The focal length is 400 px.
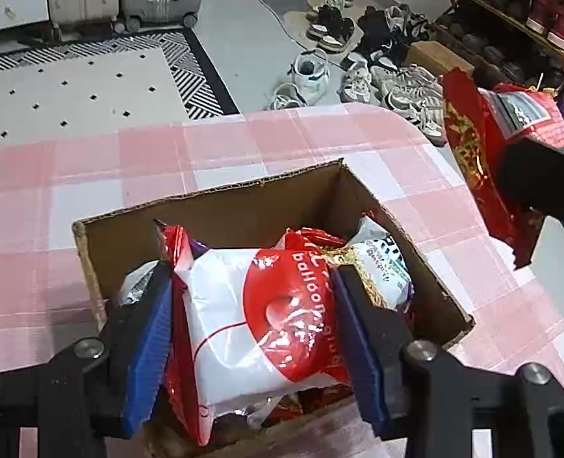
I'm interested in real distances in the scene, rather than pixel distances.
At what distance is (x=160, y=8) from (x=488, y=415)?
2.17 m

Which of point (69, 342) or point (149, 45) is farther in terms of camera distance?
point (149, 45)

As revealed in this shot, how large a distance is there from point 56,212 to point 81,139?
13.9 cm

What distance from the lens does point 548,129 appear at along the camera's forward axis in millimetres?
178

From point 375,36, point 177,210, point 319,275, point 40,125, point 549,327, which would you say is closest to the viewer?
point 319,275

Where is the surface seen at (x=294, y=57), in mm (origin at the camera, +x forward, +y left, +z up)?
(1904, -69, 865)

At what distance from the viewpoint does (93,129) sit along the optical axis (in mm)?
1370

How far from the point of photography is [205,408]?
11.3 centimetres

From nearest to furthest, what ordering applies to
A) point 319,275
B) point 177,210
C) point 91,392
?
point 91,392, point 319,275, point 177,210

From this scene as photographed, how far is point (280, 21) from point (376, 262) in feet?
7.21

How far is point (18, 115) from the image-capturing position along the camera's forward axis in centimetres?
133.4

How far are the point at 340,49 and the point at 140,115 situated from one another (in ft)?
3.56

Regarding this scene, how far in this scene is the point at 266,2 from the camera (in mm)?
2261

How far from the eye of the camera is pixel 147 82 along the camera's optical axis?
1.59 meters

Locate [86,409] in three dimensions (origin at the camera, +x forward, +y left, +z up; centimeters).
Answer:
(6.3, 3.5, -3.5)

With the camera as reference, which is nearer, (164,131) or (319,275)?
(319,275)

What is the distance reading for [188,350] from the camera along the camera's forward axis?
11.6 cm

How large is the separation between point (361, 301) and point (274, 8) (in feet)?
8.23

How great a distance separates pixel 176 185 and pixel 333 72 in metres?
1.52

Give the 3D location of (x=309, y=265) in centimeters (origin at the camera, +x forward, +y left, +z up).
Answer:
(13.8, -0.9, -1.3)

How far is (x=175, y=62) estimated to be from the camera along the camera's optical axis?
1.71 metres

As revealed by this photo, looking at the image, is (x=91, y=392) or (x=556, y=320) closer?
(x=91, y=392)

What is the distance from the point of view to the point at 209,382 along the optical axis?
0.368 feet
